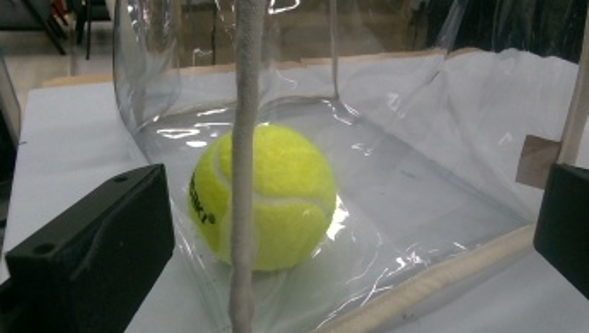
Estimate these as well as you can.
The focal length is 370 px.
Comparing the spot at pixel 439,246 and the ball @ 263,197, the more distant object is the spot at pixel 439,246.
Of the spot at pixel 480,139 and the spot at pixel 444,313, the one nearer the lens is the spot at pixel 444,313.
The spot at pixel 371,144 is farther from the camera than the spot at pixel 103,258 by 0.25 m.
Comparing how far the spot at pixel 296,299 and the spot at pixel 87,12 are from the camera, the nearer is the spot at pixel 296,299.
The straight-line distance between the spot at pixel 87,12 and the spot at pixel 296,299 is 2.76 m.
